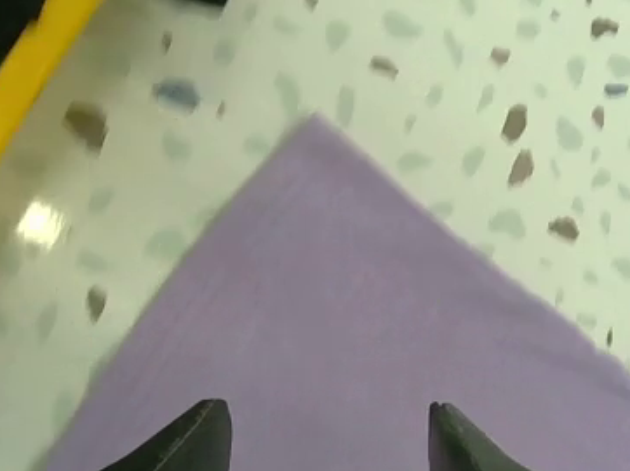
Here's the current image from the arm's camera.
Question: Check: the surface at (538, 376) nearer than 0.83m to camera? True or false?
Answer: True

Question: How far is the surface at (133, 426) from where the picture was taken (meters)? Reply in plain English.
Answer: 0.274m or so.

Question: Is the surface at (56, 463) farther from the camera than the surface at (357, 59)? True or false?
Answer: False

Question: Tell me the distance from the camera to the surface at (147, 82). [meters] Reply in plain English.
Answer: Around 0.290m.

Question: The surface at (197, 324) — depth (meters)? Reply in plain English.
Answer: It's 0.286m away.

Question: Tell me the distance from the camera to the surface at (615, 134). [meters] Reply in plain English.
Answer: About 0.363m from the camera.

